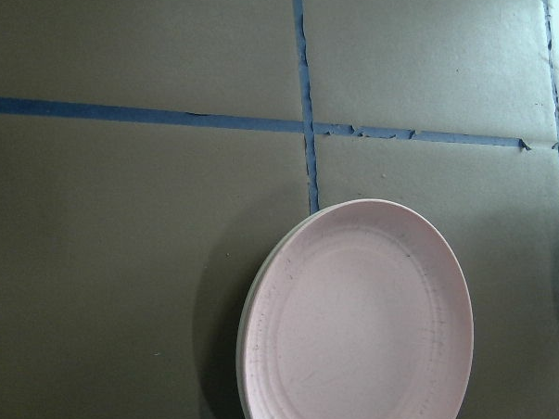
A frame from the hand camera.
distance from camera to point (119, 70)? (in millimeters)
298 millimeters
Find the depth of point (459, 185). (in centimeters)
45.7 centimeters
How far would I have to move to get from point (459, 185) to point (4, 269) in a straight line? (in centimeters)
41.3 centimeters
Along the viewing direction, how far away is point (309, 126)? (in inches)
14.5 inches
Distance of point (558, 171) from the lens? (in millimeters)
553 millimeters
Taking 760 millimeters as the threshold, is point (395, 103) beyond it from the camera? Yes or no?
no
